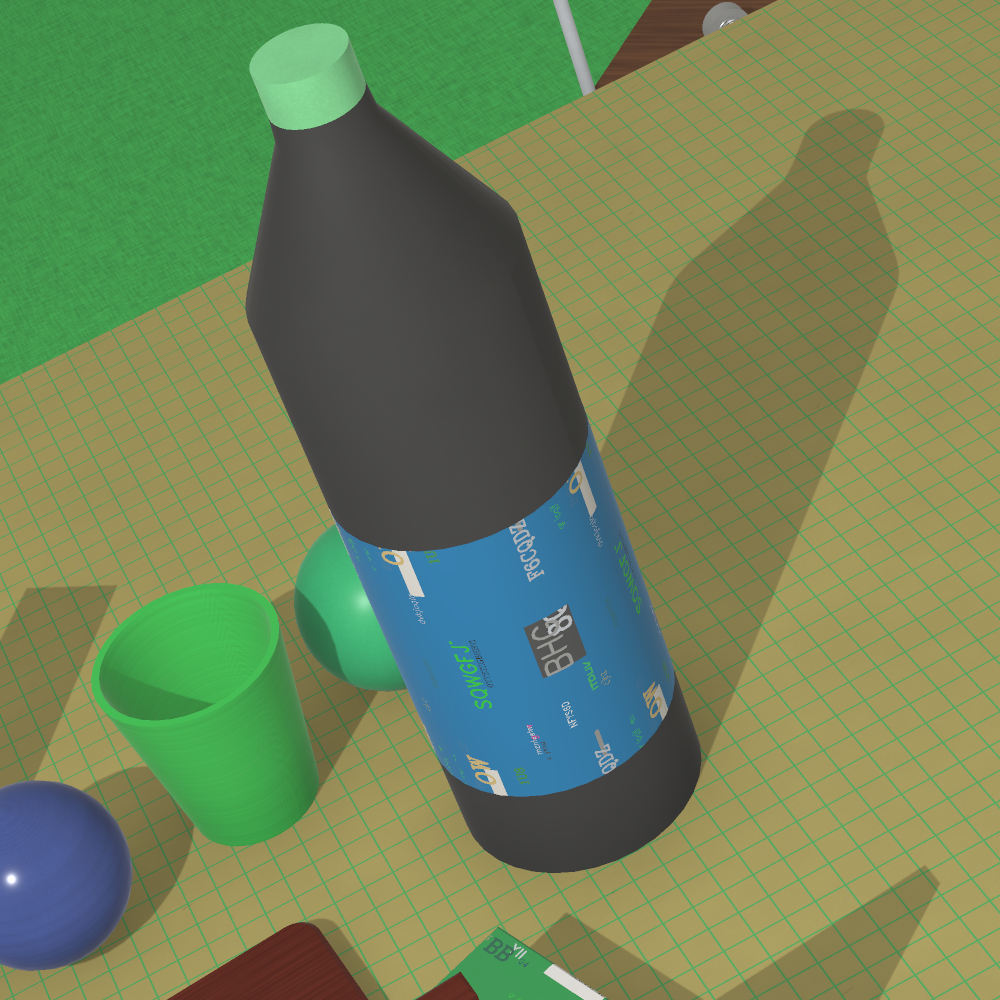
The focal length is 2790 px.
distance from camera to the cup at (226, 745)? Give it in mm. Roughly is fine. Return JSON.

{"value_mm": 974}

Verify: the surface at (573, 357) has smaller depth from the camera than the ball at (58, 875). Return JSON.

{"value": false}

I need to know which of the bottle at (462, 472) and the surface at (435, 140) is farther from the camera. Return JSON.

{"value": "surface at (435, 140)"}

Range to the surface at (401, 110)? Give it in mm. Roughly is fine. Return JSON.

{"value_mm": 3028}

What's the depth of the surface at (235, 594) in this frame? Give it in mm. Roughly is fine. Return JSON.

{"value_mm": 1006}

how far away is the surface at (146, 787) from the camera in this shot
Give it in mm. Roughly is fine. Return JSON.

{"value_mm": 1054}

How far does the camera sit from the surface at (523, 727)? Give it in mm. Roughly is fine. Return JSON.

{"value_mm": 915}

